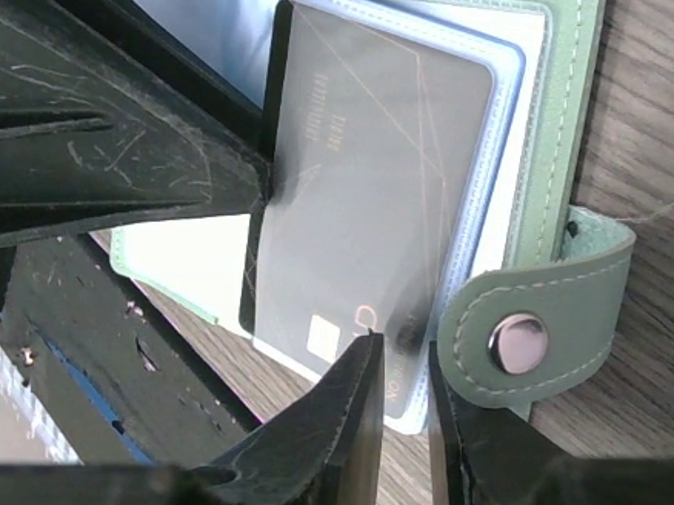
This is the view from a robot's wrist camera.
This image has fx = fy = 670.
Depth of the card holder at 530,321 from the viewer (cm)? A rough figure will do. 11 centimetres.
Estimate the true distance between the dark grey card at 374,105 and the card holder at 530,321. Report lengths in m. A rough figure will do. 0.06 metres.
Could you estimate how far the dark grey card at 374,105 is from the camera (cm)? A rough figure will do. 14 centimetres.
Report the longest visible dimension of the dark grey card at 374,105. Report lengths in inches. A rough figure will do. 3 inches.
